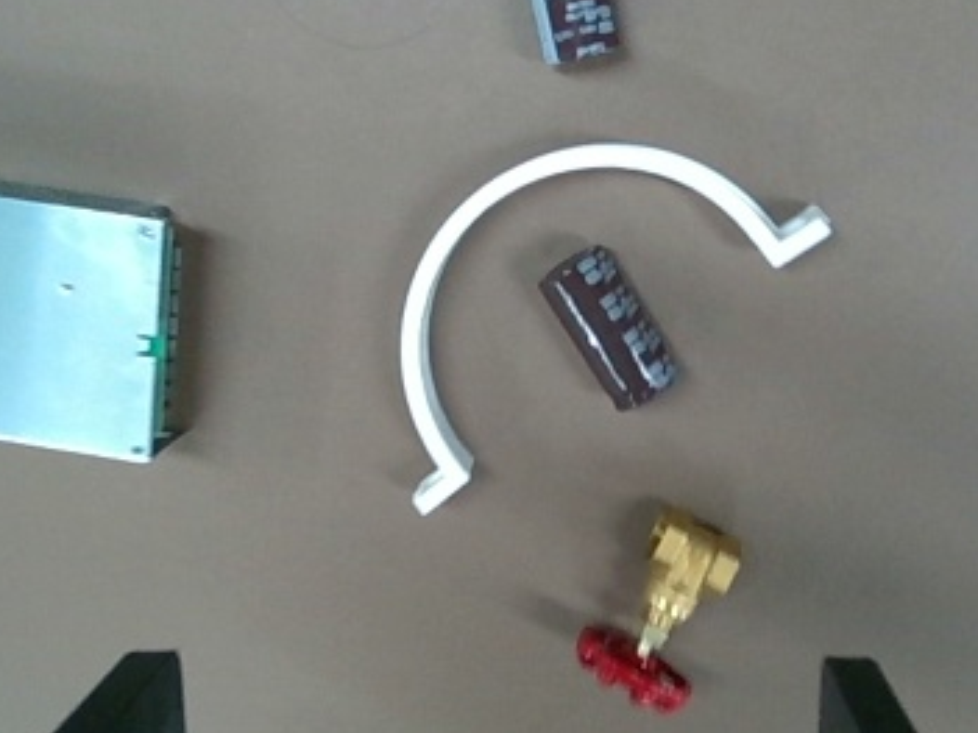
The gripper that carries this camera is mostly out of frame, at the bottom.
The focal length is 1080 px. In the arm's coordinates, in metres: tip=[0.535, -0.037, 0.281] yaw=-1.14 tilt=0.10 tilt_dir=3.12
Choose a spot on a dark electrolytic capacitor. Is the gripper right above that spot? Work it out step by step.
Dark electrolytic capacitor: pixel (589, 294)
Spot straight below the gripper: (571, 348)
Error right in the image ≈ 0.008 m
Error up in the image ≈ 0.022 m
Image right, in the arm's axes = (cos(yaw), sin(yaw)) = (cos(-1.14), sin(-1.14)) = (0.418, -0.909)
Image up, in the arm's axes = (-sin(yaw), cos(yaw)) = (0.909, 0.418)
Move = error right × image right + error up × image up = 0.008 × (0.418, -0.909) + 0.022 × (0.909, 0.418) = (0.023, 0.002) m
Target = tip + move = (0.535, -0.037) + (0.023, 0.002) = (0.558, -0.035) m
Distance to move = √(0.023² + 0.002²) = 0.023 m
Lined up (within 0.02 m)? 0.023 ≥ 0.02, so no
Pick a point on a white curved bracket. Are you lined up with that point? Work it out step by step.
White curved bracket: pixel (787, 241)
Spot straight below the gripper: (571, 348)
Error right in the image ≈ 0.083 m
Error up in the image ≈ 0.041 m
Image right, in the arm's axes = (cos(yaw), sin(yaw)) = (cos(-1.14), sin(-1.14)) = (0.418, -0.909)
Image up, in the arm's axes = (-sin(yaw), cos(yaw)) = (0.909, 0.418)
Move = error right × image right + error up × image up = 0.083 × (0.418, -0.909) + 0.041 × (0.909, 0.418) = (0.072, -0.058) m
Target = tip + move = (0.535, -0.037) + (0.072, -0.058) = (0.607, -0.095) m
Distance to move = √(0.072² + (-0.058)²) = 0.092 m
Lined up (within 0.02 m)? 0.092 ≥ 0.02, so no
